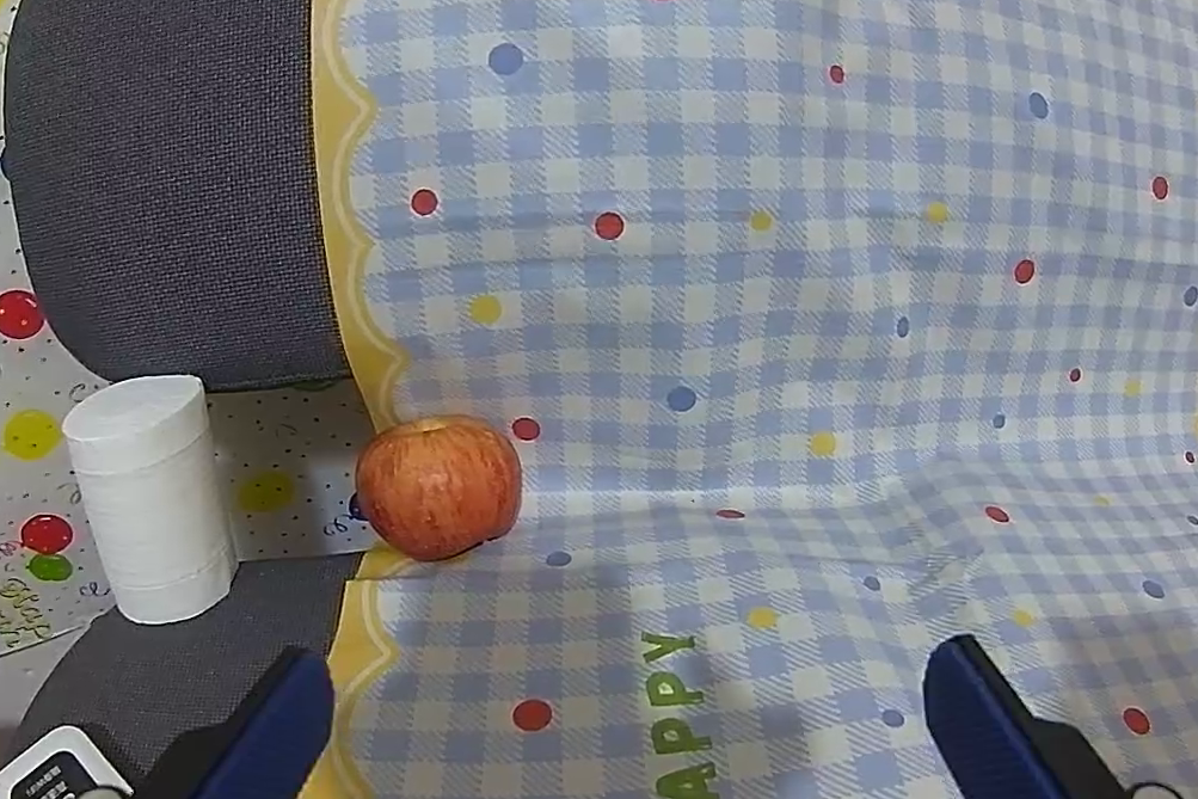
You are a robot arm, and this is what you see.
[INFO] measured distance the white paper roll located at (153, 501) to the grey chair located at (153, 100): 18.6 cm.
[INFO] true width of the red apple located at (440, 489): 8.2 cm.
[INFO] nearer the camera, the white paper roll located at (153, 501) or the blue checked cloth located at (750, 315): The white paper roll.
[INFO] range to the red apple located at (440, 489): 33.0 cm.
